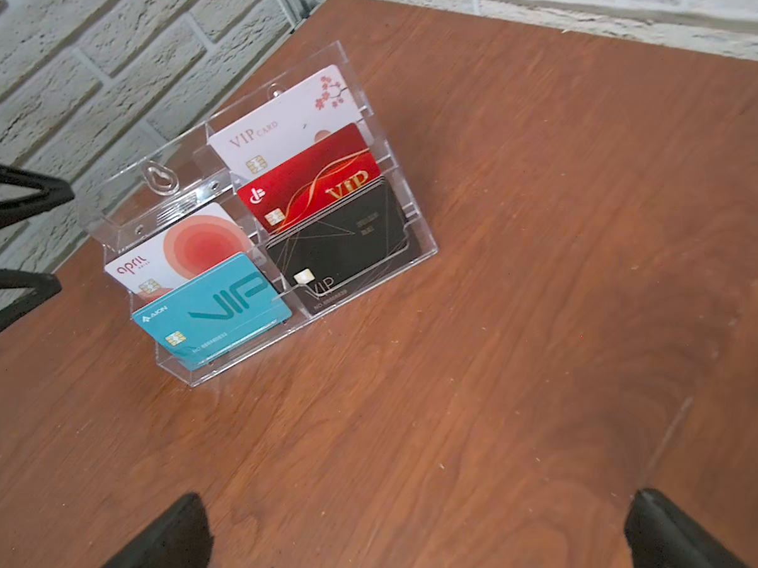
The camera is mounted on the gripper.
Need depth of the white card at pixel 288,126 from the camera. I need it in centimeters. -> It's about 26.7 centimeters away.
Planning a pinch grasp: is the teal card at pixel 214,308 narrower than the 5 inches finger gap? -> yes
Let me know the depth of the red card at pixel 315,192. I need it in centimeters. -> I'd estimate 27.8 centimeters.
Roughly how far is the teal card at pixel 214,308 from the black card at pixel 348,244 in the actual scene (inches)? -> It's about 3.7 inches.
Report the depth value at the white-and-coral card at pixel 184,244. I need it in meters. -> It's roughly 0.262 meters from the lens.
